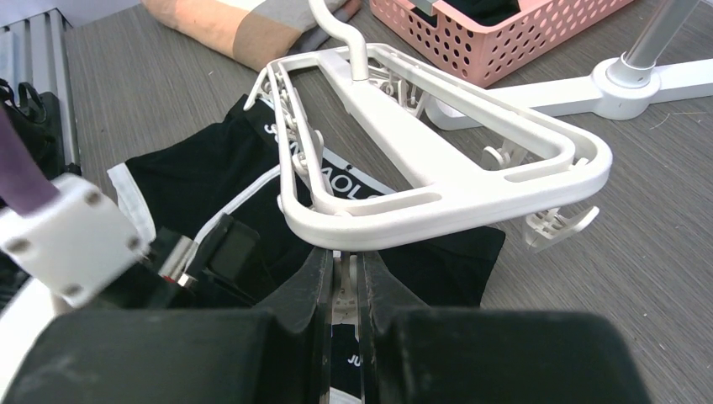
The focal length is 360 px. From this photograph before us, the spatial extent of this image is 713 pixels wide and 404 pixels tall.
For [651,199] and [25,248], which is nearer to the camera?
[25,248]

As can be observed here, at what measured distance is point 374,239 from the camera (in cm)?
12.2

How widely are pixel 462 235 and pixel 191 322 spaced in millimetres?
285

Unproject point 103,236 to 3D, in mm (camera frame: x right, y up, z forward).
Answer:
(-99, -12, 144)

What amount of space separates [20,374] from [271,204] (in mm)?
307

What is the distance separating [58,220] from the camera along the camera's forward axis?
0.13m

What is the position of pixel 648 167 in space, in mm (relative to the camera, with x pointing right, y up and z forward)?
(260, 35, 314)

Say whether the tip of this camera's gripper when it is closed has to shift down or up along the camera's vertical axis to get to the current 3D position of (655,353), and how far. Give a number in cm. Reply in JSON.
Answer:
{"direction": "down", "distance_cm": 8.2}

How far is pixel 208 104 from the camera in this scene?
0.41 m

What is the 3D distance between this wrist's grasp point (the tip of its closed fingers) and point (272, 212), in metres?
0.19

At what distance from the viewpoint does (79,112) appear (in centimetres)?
43.4

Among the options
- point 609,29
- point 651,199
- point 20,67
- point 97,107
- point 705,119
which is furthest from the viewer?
point 20,67

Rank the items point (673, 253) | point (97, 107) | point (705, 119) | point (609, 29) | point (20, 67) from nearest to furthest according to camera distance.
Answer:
point (673, 253)
point (705, 119)
point (609, 29)
point (97, 107)
point (20, 67)

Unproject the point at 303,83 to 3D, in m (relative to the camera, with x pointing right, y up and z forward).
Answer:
(-0.056, 0.140, 0.414)

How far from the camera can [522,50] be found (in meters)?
0.36

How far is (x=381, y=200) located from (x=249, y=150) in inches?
10.65

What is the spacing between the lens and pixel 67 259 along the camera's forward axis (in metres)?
0.14

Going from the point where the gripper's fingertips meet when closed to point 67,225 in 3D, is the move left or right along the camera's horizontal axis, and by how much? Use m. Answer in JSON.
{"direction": "left", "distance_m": 0.104}

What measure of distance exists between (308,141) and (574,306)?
9.01 inches

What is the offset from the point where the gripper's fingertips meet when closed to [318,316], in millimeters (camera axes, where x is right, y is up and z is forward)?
(-4, -6, -69)

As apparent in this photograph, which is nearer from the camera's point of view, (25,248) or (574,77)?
(25,248)

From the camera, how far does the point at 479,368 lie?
0.03 metres

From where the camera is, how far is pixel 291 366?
2.00 inches

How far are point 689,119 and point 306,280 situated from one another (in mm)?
413

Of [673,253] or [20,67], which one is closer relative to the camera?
[673,253]

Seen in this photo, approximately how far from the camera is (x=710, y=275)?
0.873ft

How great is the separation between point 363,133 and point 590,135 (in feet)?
0.80
